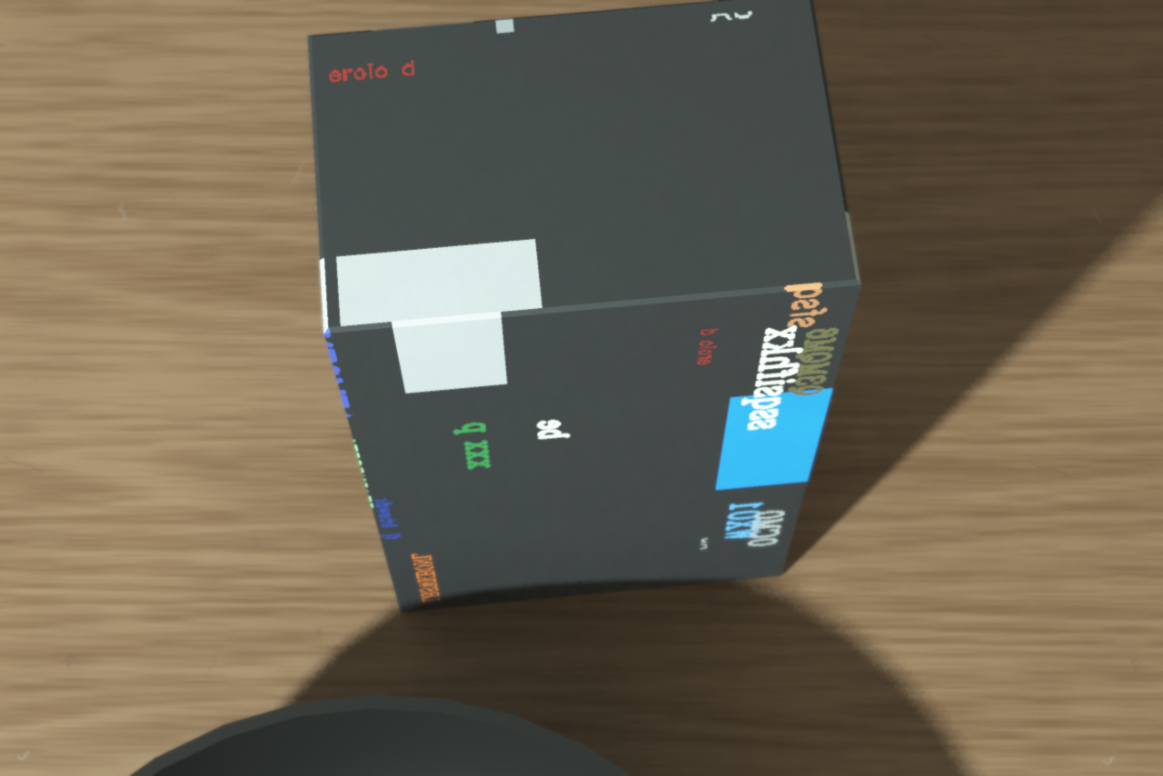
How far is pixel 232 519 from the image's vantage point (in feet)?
1.737

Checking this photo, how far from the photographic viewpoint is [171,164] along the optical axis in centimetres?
56.9

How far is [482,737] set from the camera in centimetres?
46.2

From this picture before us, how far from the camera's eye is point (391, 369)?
1.261 feet

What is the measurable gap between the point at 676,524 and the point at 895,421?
3.43 inches

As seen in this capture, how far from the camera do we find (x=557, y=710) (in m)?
0.510

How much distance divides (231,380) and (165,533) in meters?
0.044

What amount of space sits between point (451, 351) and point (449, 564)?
0.120 metres

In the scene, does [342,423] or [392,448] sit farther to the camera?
[342,423]

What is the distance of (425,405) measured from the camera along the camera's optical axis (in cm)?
40.2

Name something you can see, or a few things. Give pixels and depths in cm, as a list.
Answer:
- box (582, 292): 37.0 cm

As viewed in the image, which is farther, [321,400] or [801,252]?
[321,400]

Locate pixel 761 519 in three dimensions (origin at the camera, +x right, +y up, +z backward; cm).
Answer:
(4.1, -3.0, -48.2)

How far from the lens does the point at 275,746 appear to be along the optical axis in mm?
464

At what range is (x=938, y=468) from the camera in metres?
0.534

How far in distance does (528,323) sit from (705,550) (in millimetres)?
141

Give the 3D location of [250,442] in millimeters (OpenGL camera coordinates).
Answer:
(-84, -14, -538)

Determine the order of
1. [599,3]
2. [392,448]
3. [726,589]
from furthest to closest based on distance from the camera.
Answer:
[599,3], [726,589], [392,448]
